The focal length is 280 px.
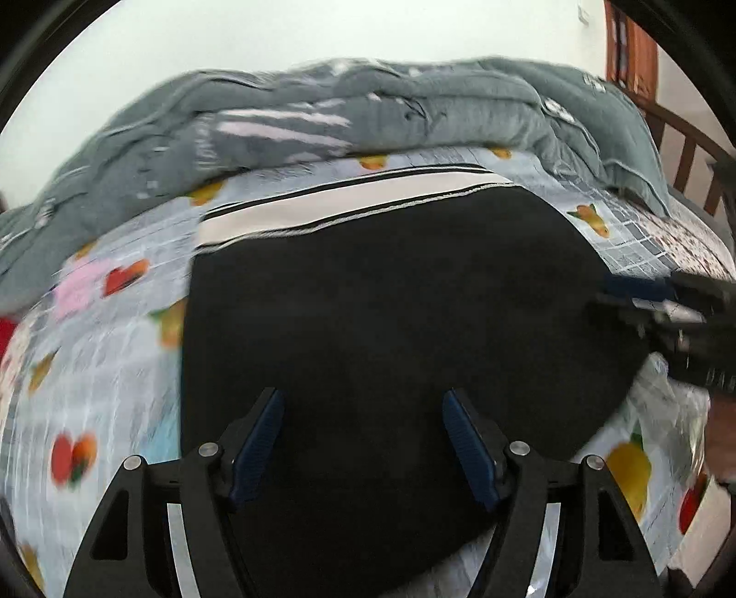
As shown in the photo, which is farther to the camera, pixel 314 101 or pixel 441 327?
pixel 314 101

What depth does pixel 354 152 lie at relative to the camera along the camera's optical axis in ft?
1.174

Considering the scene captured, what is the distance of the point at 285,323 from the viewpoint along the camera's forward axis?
152 mm

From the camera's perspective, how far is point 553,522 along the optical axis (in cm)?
9.0

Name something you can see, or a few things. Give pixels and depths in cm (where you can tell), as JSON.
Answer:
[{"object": "grey quilt", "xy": [323, 124], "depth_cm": 30.3}, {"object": "fruit-print sheet", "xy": [106, 382]}]

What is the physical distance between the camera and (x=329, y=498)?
100mm

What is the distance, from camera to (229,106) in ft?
0.912

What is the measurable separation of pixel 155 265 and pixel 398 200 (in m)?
0.283

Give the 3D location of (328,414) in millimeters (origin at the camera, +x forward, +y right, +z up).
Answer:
(122, -16, -43)

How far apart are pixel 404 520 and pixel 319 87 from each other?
0.461m

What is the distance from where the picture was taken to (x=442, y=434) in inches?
4.50

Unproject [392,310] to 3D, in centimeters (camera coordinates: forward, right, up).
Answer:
(15.4, 1.6, 0.5)

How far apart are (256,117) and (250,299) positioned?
0.287 m

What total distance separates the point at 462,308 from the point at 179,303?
22.5 cm

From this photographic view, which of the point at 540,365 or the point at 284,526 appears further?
the point at 540,365

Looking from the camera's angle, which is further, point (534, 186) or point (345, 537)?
point (534, 186)

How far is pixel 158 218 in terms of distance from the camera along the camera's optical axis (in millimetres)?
307

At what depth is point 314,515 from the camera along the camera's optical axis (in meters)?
0.095
